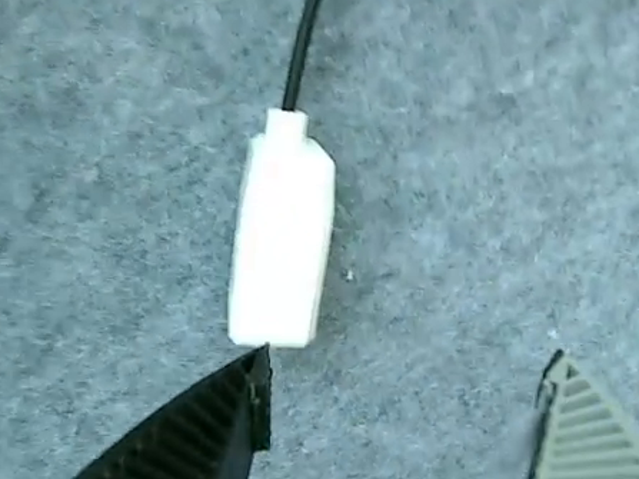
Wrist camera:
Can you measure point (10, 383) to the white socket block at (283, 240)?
3.8 inches
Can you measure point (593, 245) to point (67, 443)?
6.7 inches
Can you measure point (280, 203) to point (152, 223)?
1.7 inches
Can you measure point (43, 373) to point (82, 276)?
1.3 inches
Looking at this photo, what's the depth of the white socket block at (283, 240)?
5.9 inches
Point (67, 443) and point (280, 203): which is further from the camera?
point (67, 443)
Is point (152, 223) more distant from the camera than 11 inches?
nope
